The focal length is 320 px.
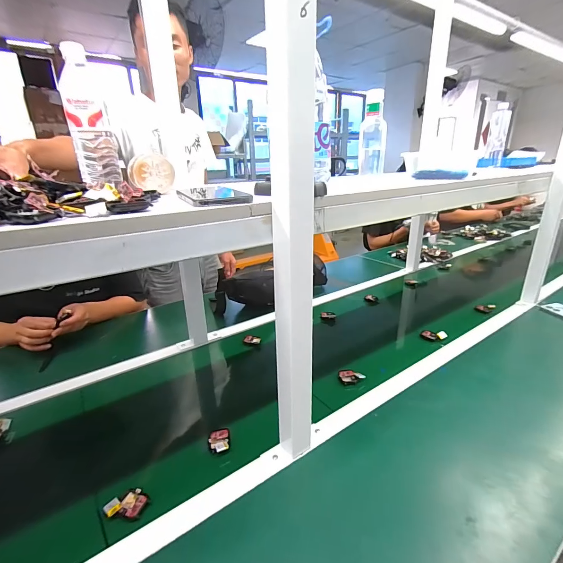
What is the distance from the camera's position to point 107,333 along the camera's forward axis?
0.983 m

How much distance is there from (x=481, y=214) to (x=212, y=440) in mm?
2065

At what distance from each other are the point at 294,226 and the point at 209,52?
7.163 feet

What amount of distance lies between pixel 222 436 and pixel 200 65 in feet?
7.324

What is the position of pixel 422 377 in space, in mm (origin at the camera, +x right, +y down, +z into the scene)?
(308, 208, 694)

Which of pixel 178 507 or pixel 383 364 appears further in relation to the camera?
pixel 383 364

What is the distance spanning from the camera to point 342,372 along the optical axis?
71.9 centimetres

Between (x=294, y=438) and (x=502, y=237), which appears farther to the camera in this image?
(x=502, y=237)

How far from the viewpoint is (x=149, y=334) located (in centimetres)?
114.3

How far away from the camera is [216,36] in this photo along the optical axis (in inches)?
78.02

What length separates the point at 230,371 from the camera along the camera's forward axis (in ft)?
4.899

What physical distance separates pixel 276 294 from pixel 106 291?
2.613ft

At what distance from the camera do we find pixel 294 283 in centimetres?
42.1

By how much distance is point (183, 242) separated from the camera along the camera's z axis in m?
0.368

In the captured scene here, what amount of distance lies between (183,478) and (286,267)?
14.93 inches

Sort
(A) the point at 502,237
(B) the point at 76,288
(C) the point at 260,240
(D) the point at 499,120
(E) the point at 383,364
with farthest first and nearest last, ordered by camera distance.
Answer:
(A) the point at 502,237 → (D) the point at 499,120 → (B) the point at 76,288 → (E) the point at 383,364 → (C) the point at 260,240

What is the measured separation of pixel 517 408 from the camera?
3.161ft

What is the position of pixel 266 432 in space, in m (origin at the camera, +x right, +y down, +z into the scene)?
(-0.026, 0.267, 0.565)

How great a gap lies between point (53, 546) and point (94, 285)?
71.4 cm

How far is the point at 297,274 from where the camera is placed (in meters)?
0.420

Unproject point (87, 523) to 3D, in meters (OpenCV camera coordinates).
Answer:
(-0.267, 0.333, 0.439)

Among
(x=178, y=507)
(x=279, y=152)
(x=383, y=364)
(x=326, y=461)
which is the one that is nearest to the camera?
(x=279, y=152)

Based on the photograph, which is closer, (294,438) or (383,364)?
(294,438)
